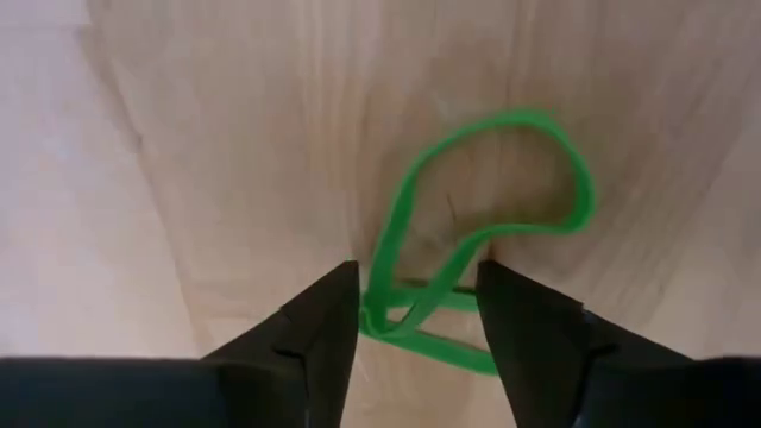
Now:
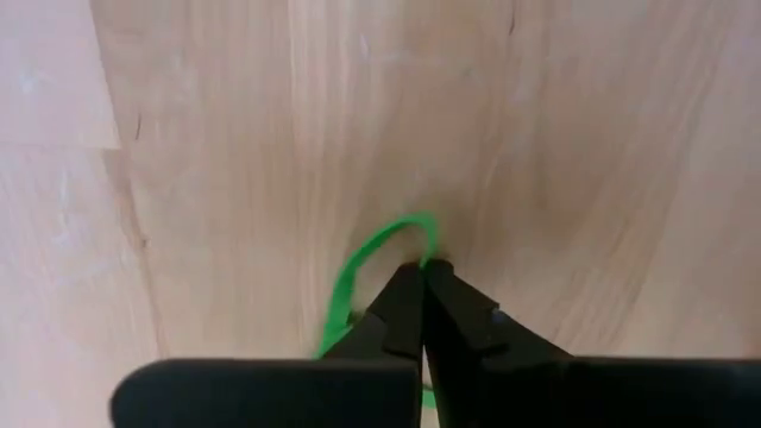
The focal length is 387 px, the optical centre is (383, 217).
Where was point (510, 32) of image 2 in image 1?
out of view
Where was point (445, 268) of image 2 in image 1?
on the gripper
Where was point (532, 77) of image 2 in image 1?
out of view
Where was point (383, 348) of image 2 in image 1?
on the gripper
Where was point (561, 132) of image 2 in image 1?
out of view
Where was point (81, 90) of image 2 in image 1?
out of view
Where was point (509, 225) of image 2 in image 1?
[557, 47]
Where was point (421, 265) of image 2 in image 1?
on the gripper
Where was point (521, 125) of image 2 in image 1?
out of view
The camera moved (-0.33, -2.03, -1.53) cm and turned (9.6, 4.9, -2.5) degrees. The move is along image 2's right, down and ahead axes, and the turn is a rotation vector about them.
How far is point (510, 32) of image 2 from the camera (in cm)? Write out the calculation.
Match in image 1: out of view, so can't triangulate
Depth ≈ 8.1 cm
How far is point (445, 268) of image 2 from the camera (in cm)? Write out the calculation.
Match in image 1: it moves with the camera, so can't triangulate
Depth ≈ 9.7 cm
